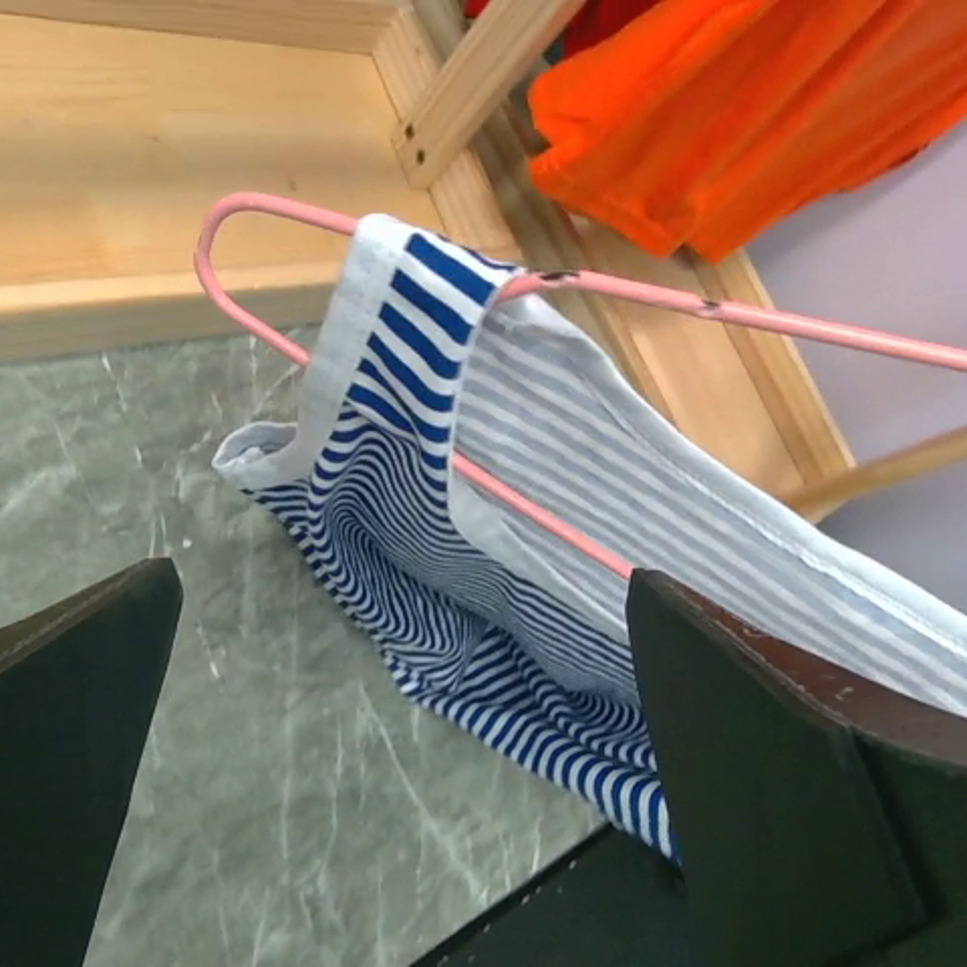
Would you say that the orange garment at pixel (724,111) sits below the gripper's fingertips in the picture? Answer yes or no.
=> No.
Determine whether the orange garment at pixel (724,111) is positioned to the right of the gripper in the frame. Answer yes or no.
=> yes
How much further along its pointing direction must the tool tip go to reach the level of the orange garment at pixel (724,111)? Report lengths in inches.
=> 14.1 in in the pointing direction.
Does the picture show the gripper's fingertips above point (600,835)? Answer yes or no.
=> Yes.
